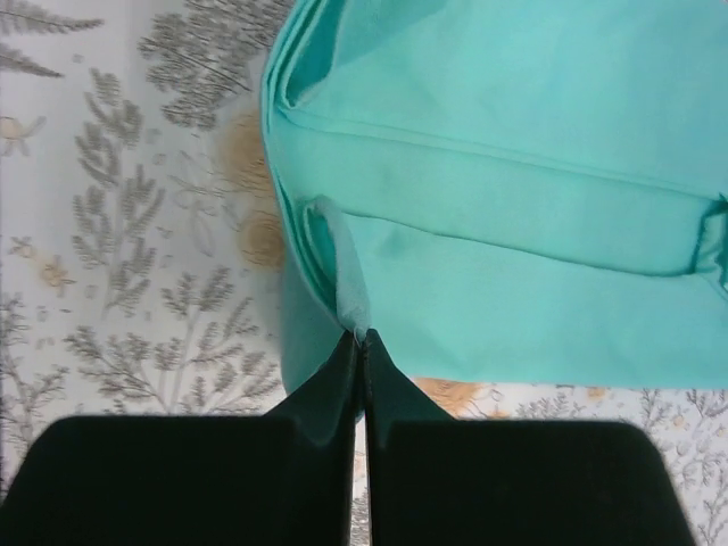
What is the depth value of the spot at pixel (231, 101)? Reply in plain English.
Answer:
The distance between the lens and the spot at pixel (231, 101) is 204mm.
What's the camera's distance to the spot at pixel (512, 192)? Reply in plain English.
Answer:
From where the picture was taken, the spot at pixel (512, 192) is about 256mm away.
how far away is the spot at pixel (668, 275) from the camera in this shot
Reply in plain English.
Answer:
The depth of the spot at pixel (668, 275) is 306mm.
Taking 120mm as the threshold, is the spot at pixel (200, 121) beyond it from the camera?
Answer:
yes
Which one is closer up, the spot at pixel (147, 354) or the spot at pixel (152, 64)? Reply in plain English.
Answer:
Between the spot at pixel (147, 354) and the spot at pixel (152, 64), the one more in the foreground is the spot at pixel (152, 64).
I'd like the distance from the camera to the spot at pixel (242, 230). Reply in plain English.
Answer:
The distance between the lens and the spot at pixel (242, 230) is 220mm.
